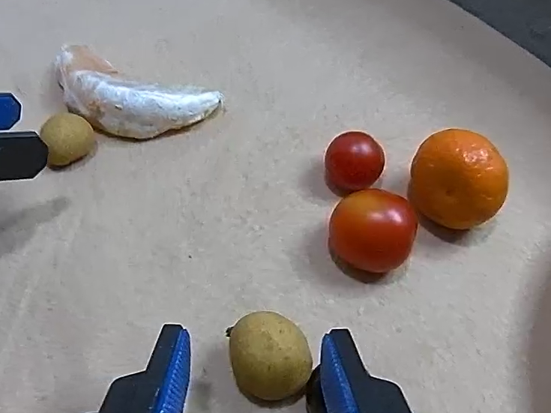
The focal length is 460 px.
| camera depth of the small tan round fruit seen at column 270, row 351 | 13.7 centimeters |
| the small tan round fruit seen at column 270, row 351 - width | 2.5 centimeters |
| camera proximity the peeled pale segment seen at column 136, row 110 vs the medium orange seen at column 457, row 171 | The medium orange |
